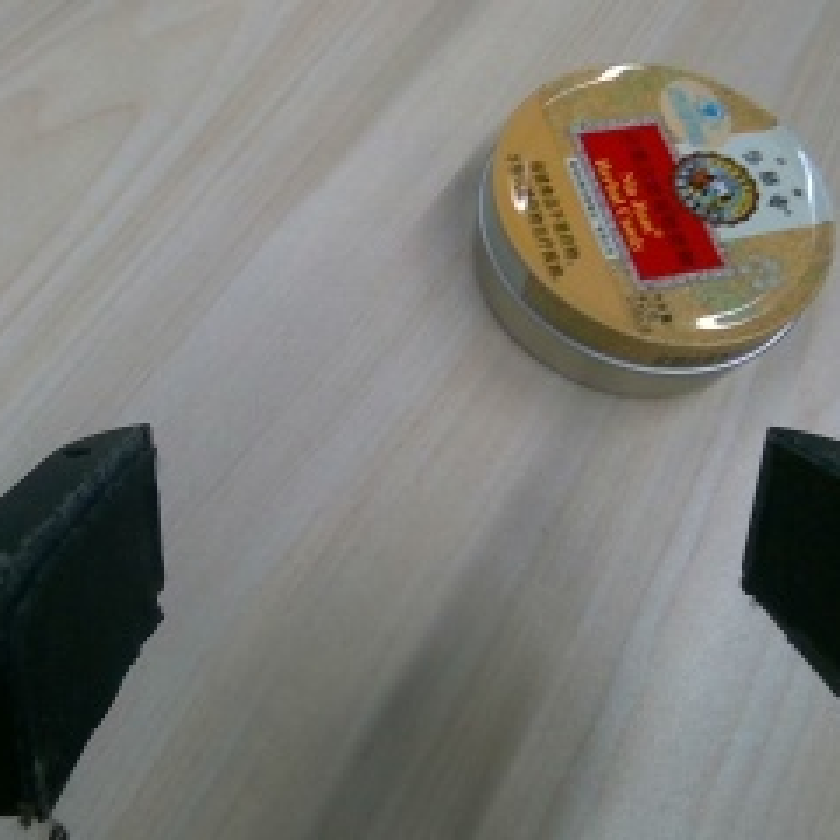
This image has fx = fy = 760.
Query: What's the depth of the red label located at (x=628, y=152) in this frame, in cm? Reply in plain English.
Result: From where the picture was taken, the red label located at (x=628, y=152) is about 15.5 centimetres away.
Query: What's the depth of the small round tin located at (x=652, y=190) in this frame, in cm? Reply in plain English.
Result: From where the picture was taken, the small round tin located at (x=652, y=190) is about 15.1 centimetres away.
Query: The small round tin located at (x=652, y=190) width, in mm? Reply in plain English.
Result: The true width of the small round tin located at (x=652, y=190) is 70 millimetres.
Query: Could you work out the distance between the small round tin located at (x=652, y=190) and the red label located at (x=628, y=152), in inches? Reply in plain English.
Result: Measured point to point, the small round tin located at (x=652, y=190) and the red label located at (x=628, y=152) are 0.4 inches apart.
